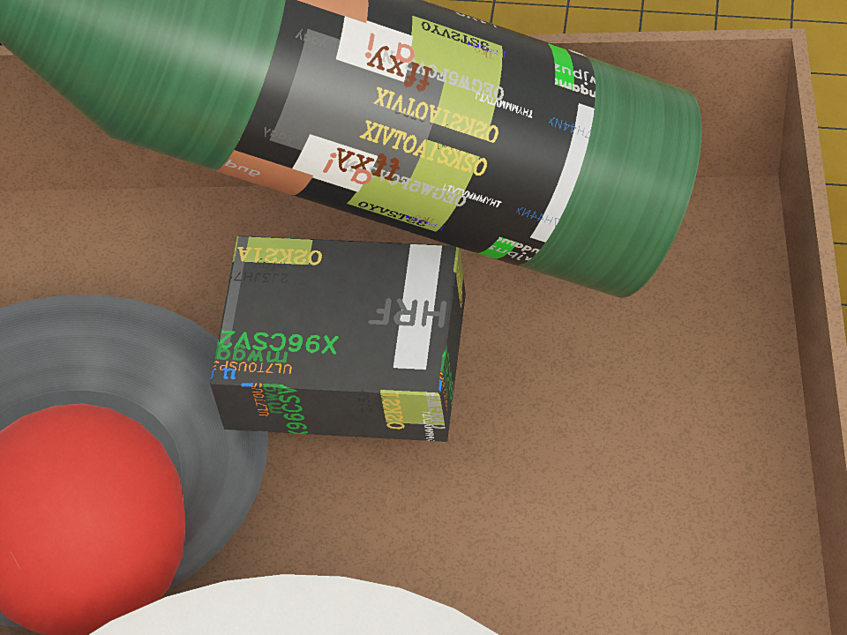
### Range to the box at (340, 338)?
about 866 millimeters

### Which is farther out, the point at (628, 34) or the point at (18, 449)?
the point at (628, 34)

### Quick one: depth of the point at (75, 534)?
about 782 millimeters

### What's the depth of the point at (509, 323) in this frame?
about 940 millimeters

